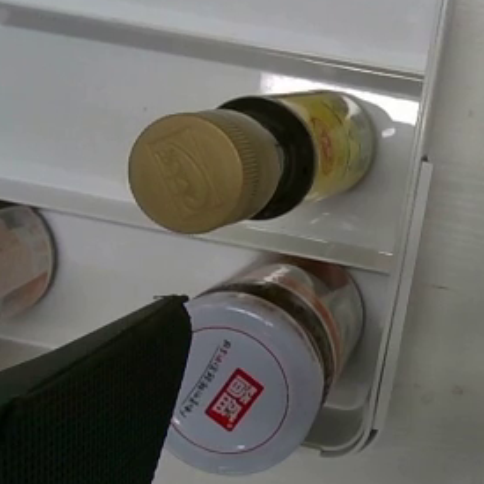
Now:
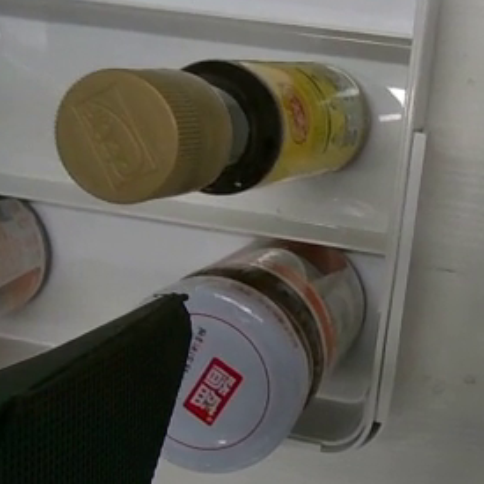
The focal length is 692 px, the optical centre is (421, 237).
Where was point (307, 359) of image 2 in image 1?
[322, 372]
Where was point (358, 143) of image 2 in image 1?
[366, 168]
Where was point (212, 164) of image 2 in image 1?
[263, 197]
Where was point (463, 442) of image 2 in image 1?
[449, 449]
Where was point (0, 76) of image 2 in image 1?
[15, 85]
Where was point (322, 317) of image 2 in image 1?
[333, 331]
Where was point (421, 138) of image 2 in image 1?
[428, 166]
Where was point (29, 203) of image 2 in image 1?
[39, 210]
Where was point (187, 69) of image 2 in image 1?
[231, 106]
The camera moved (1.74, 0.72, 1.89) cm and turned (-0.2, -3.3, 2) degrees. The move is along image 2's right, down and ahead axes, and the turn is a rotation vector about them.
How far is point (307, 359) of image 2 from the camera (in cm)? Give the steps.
Match in image 1: (322, 372)
Lens distortion: small
With the camera's turn undone = (322, 372) rotated by (0.2, 3.3, -2) degrees = (367, 371)
Shift in x = 367 − 307 = 60 px
Pixels from centre = 367 − 421 = -54 px
Depth = (focal length × move right − pixels from centre × move ahead) / shift = (692 × 1.74 − (-54) × 1.89) / 60 = (1204.08 − (-102.06)) / 60 = 1306.14 / 60 = 21.8 cm
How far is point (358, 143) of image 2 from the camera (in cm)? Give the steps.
Match in image 1: (366, 168)
Lens distortion: small
With the camera's turn undone = (366, 168) rotated by (0.2, 3.3, -2) degrees = (404, 167)
Shift in x = 404 − 358 = 46 px
Pixels from centre = 404 − 421 = -17 px
Depth = (focal length × move right − pixels from centre × move ahead) / shift = (692 × 1.74 − (-17) × 1.89) / 46 = (1204.08 − (-32.13)) / 46 = 1236.21 / 46 = 26.9 cm
